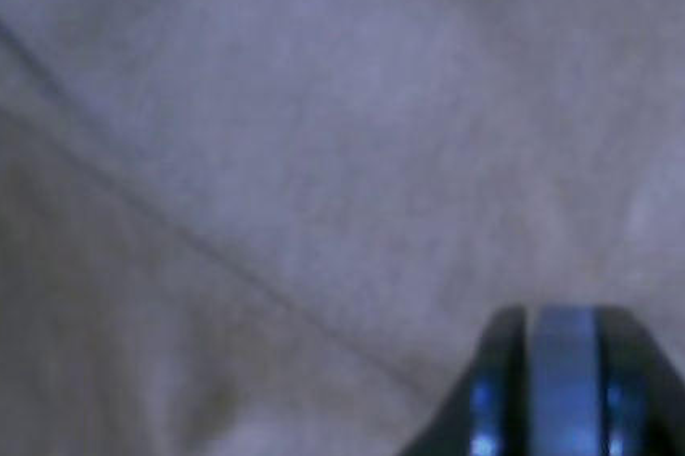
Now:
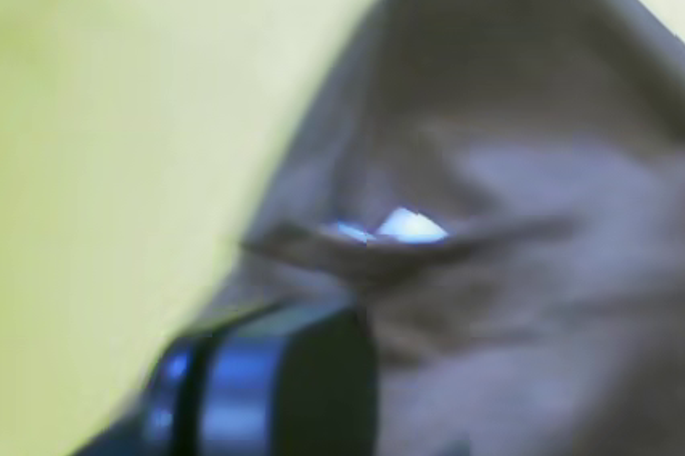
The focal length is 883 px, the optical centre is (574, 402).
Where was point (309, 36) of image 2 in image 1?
out of view
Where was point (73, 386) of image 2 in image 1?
out of view
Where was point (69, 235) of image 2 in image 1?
out of view
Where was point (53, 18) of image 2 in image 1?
out of view
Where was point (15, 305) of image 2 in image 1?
out of view
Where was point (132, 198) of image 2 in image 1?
out of view
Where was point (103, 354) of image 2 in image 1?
out of view
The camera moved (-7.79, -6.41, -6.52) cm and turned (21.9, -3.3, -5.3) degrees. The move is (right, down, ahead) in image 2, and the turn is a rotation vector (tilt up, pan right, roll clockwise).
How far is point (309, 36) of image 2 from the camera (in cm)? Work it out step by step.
Match in image 1: out of view, so can't triangulate
Depth ~ 26.0 cm
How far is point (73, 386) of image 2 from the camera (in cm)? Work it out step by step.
Match in image 1: out of view, so can't triangulate
Depth ~ 24.1 cm
